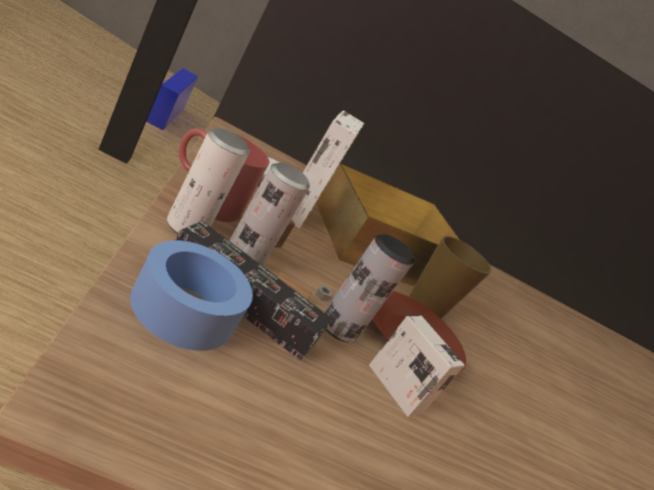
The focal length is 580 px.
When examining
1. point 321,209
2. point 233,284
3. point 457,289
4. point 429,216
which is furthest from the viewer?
point 429,216

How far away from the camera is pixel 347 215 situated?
904mm

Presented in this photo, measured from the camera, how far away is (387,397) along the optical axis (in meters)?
0.661

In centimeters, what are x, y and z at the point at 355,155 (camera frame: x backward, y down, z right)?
(-127.9, -19.8, 6.3)

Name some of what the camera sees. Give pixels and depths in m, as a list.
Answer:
- can (367,286): 0.666 m
- box (270,295): 0.626 m
- bin (384,208): 1.061 m

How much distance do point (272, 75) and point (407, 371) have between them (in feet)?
2.517

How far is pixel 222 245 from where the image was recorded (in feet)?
2.162

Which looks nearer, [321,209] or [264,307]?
[264,307]

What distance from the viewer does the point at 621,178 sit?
1292mm

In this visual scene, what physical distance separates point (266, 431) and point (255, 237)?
251 millimetres

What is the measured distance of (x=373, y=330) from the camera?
2.514 ft

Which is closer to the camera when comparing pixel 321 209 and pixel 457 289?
pixel 457 289

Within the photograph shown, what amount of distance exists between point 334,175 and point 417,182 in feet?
1.209

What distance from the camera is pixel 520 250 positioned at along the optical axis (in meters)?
1.379

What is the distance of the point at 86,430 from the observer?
0.426 meters

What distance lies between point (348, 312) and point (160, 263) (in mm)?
234

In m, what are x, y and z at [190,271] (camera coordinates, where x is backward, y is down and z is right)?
(-0.616, 0.029, -0.147)

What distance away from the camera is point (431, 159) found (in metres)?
1.280
